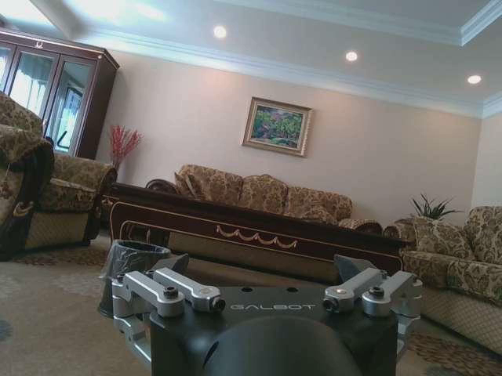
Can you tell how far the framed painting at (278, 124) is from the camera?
Estimated at 392.7 cm.
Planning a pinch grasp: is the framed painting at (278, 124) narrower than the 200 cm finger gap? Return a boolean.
true
